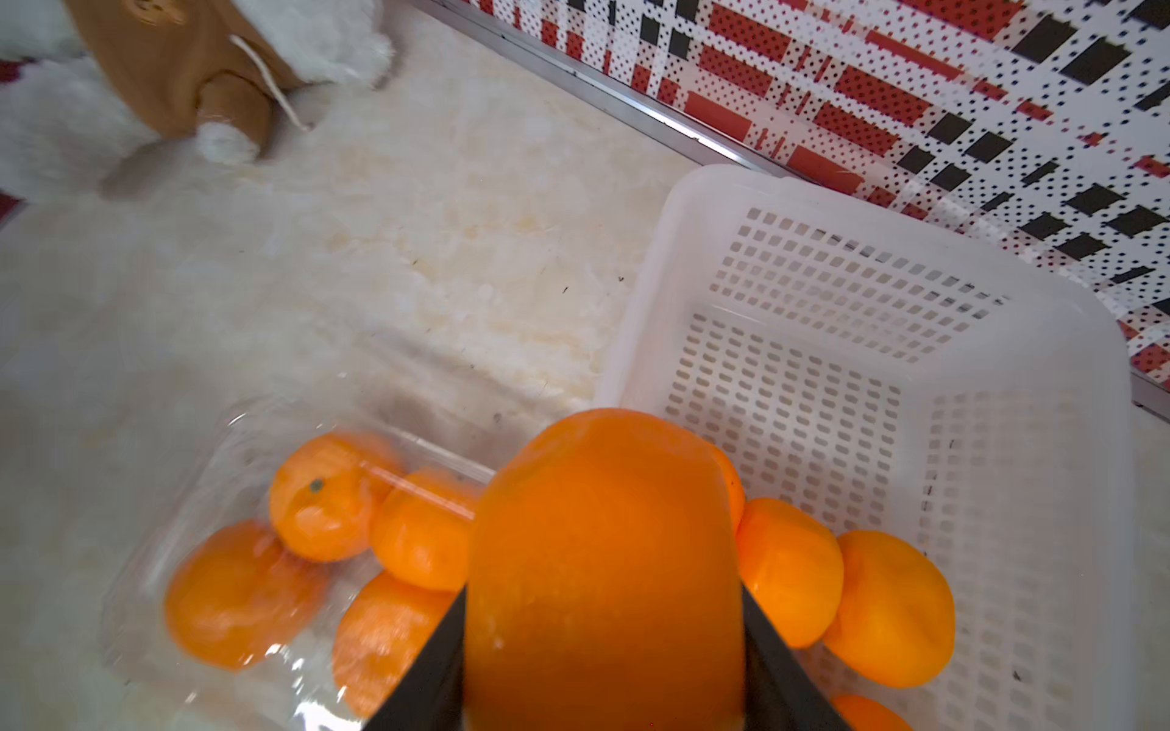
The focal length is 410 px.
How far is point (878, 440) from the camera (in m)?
0.319
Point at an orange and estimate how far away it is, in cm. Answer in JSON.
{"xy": [245, 595], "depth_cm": 22.1}
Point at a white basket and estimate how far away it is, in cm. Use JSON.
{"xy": [904, 376], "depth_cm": 32.7}
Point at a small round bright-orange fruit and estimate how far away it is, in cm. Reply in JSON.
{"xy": [790, 554], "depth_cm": 23.0}
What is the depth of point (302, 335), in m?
0.330
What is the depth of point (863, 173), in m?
0.372
